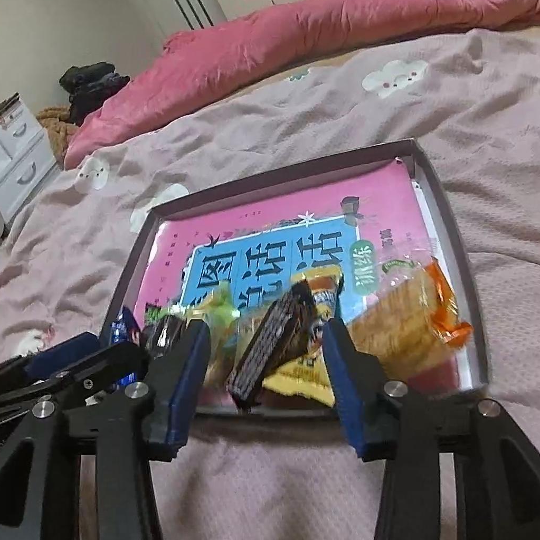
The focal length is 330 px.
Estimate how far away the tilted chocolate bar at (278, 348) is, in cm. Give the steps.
Actual size: about 2.8 cm
Endpoints: (253, 333), (296, 358)
Size in pixels = sqrt((296 - 253)^2 + (358 - 333)^2) = 50 px
Depth = focal length * actual size / size in pixels = 330 * 2.8 / 50 = 18.5 cm
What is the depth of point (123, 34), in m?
2.348
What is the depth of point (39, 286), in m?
0.408
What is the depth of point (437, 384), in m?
0.147
